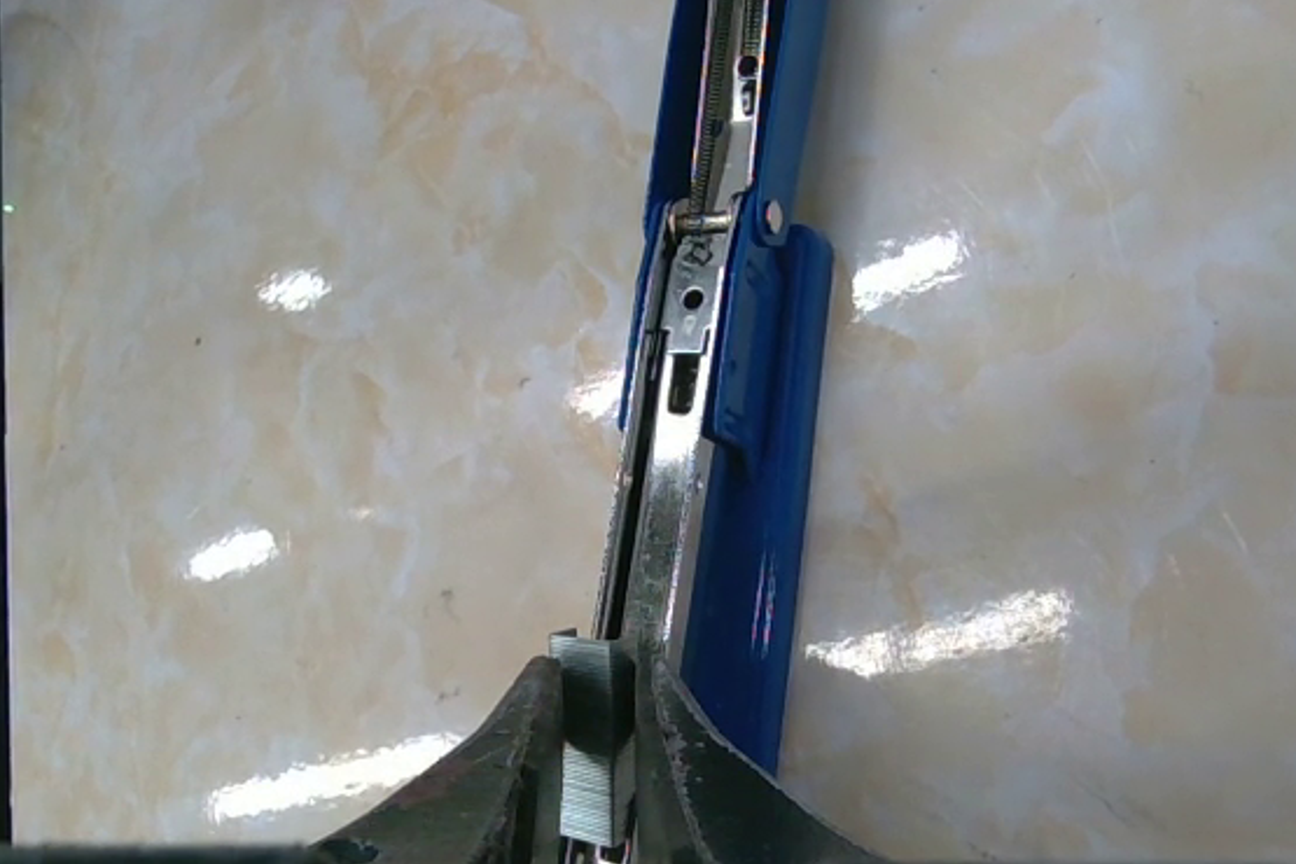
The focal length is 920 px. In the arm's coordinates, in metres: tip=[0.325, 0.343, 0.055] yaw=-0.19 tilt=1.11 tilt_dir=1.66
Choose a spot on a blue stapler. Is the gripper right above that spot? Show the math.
Blue stapler: pixel (701, 570)
Spot straight below the gripper: (602, 678)
Error right in the image ≈ 0.007 m
Error up in the image ≈ 0.021 m
Image right, in the arm's axes = (cos(yaw), sin(yaw)) = (cos(-0.19), sin(-0.19)) = (0.982, -0.189)
Image up, in the arm's axes = (-sin(yaw), cos(yaw)) = (0.189, 0.982)
Move = error right * image right + error up * image up = 0.007 * (0.982, -0.189) + 0.021 * (0.189, 0.982) = (0.011, 0.019) m
Goal = tip + move = (0.325, 0.343) + (0.011, 0.019) = (0.336, 0.362) m
Distance to move = sqrt(0.011^2 + 0.019^2) = 0.022 m
Lined up (within 0.02 m)? 0.022 >= 0.02, so no
